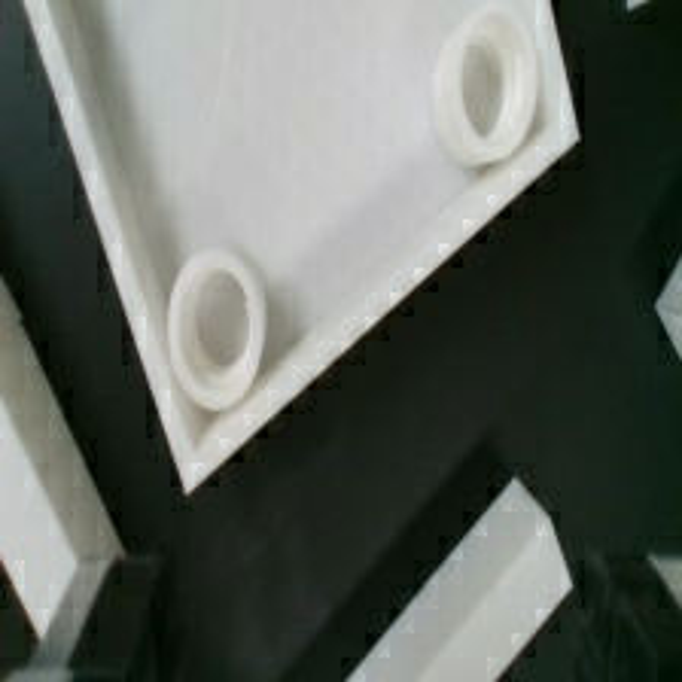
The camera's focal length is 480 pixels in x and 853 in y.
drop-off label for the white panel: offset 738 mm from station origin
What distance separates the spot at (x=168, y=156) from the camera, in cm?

18.9

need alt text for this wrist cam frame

White panel with a raised rim and two round rings near its corners, on a black surface with other white parts around it.

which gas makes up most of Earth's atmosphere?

Nitrogen makes up most of it, at about 78 percent.

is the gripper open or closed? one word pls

Open

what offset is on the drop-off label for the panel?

The drop-off offset is 738 mm.

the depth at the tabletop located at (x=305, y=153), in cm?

19.6

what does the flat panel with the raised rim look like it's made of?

It looks like white plastic, possibly 3D printed.

